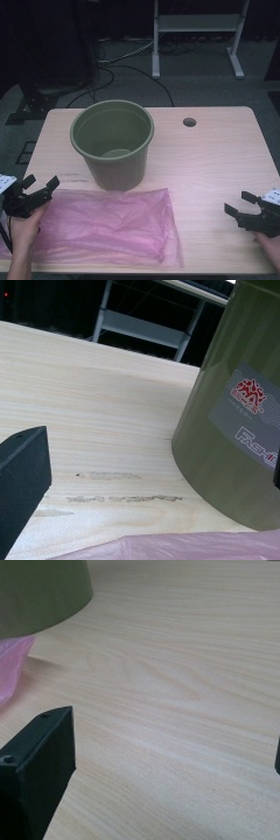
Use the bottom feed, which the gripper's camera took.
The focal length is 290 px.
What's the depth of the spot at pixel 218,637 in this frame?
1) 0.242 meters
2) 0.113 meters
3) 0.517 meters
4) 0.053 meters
1
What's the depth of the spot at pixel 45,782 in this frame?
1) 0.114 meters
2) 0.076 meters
2
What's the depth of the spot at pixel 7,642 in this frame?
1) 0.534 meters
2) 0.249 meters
2
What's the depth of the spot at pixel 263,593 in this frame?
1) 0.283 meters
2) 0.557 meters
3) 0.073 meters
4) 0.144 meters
1
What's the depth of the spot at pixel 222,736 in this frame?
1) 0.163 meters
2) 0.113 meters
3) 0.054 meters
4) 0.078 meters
1
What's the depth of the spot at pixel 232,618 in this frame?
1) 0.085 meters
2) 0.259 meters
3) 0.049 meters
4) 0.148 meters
2
